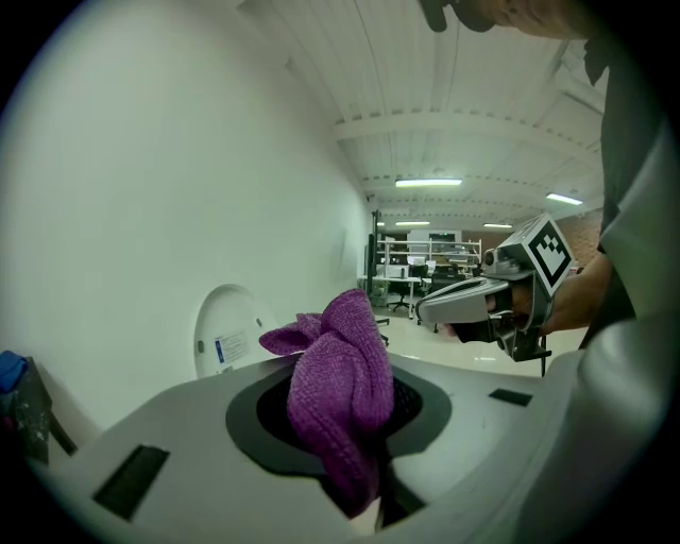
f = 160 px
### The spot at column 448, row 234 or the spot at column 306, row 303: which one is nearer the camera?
Going with the spot at column 306, row 303.

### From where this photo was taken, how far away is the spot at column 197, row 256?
Somewhere near 0.52 meters.

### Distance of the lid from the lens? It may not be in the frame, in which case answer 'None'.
It's about 0.49 meters away.

